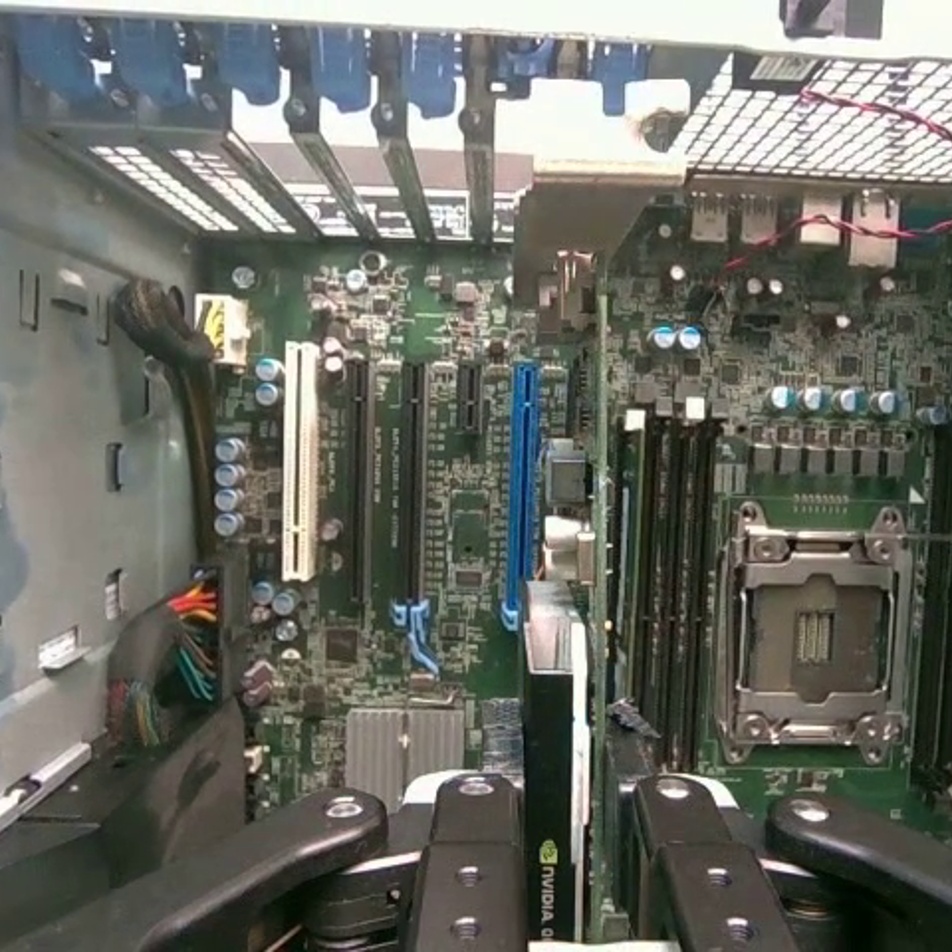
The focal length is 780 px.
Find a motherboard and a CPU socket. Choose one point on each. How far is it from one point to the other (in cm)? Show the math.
Motherboard: at (792, 441), depth: about 29.8 cm
CPU socket: at (814, 599), depth: about 30.1 cm
Gap across the image: about 6.2 cm
Depth gap = 30.1 - 29.8 = 0.3 cm
Straight-line distance = sqrt(gap across the image^2 + depth gap^2) = sqrt(6.2^2 + 0.3^2) = 6.2 cm
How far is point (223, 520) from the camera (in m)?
0.285
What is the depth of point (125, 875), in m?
0.190
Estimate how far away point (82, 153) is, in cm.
19.6
